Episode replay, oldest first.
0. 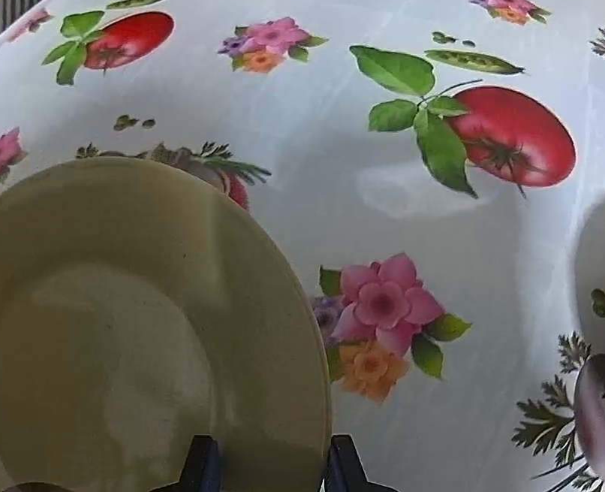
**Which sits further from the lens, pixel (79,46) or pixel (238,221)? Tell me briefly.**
It would be pixel (79,46).

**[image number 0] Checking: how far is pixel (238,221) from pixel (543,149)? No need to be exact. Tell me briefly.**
roughly 16 centimeters

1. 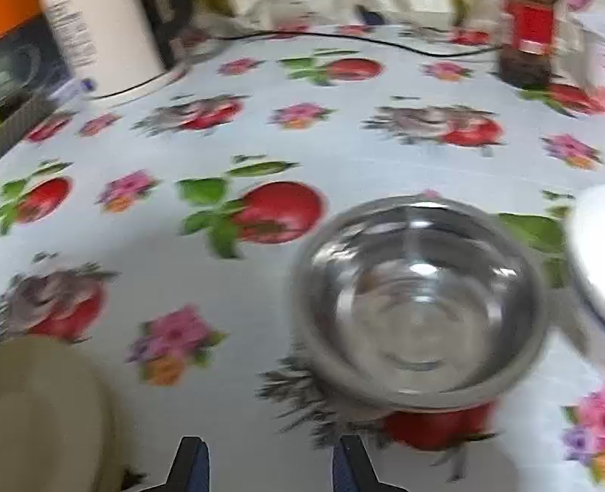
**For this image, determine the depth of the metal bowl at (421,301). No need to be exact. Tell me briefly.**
Roughly 25 centimeters.

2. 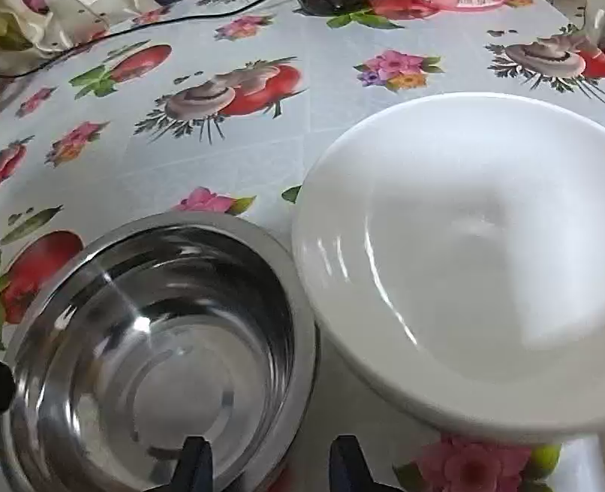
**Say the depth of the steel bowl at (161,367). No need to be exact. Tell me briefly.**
16 centimeters or so.

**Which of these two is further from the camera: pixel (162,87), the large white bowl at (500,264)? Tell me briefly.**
Pixel (162,87) is further.

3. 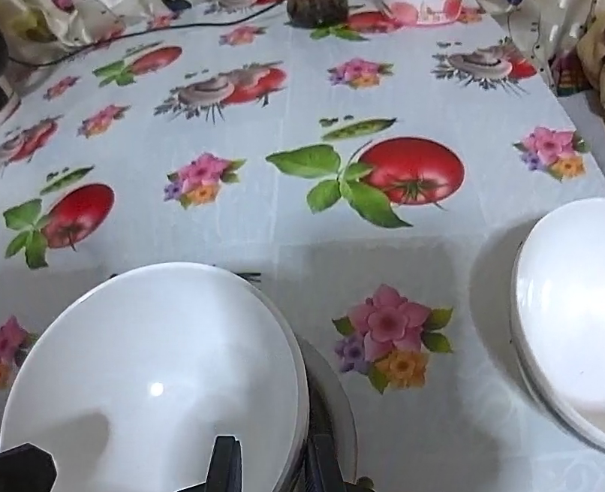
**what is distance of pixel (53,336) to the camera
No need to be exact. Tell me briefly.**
15 centimeters, roughly.

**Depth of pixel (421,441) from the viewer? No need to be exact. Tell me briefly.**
18 centimeters, roughly.

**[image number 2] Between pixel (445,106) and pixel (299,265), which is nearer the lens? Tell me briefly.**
Pixel (299,265) is nearer the lens.

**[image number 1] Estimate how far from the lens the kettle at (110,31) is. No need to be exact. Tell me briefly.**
46 centimeters, roughly.

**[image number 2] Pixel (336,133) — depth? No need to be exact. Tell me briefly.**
Maybe 25 centimeters.

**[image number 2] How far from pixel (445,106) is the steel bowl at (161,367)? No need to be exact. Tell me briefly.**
Around 14 centimeters.

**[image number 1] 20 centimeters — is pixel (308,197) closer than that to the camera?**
no

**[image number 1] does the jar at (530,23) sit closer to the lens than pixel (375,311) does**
no

